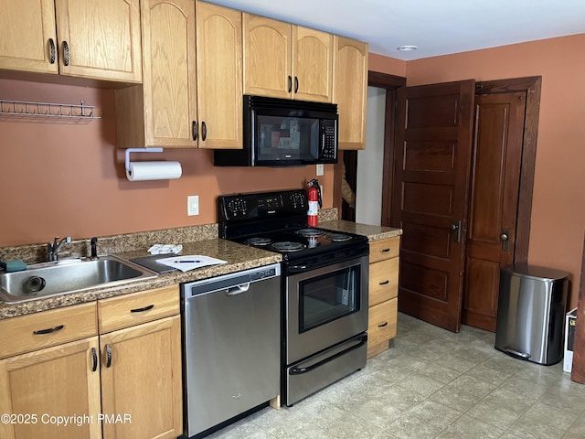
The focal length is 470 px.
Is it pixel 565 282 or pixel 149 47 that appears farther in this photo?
pixel 565 282

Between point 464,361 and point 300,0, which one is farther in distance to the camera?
point 464,361

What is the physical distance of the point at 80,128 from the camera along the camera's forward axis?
2.39m

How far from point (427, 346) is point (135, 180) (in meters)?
2.43

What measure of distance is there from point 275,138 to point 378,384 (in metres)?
1.66

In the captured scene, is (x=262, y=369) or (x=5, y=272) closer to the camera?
(x=5, y=272)

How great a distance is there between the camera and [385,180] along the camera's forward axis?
4.33m

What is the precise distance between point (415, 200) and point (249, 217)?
1.69 m

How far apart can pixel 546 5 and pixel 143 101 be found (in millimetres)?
2231

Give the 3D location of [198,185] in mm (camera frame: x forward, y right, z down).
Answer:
(2902, -577, -211)

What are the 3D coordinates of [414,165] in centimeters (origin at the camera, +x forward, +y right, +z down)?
(406, 105, -46)

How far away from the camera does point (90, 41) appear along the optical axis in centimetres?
209

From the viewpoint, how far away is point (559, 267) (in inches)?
135

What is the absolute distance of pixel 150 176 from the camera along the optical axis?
8.23ft

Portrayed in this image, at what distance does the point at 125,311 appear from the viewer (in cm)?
199

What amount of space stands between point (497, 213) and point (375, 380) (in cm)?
168

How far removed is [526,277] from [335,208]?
1.47m

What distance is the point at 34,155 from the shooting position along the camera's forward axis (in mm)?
2260

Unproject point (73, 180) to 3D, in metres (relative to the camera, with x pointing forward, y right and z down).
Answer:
(2.39, -1.11, -0.20)

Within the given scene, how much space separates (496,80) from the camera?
11.9 ft

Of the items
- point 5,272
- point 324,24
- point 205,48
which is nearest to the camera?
point 5,272

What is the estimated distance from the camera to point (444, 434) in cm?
243

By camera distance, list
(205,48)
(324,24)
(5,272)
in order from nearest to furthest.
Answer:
(5,272)
(205,48)
(324,24)
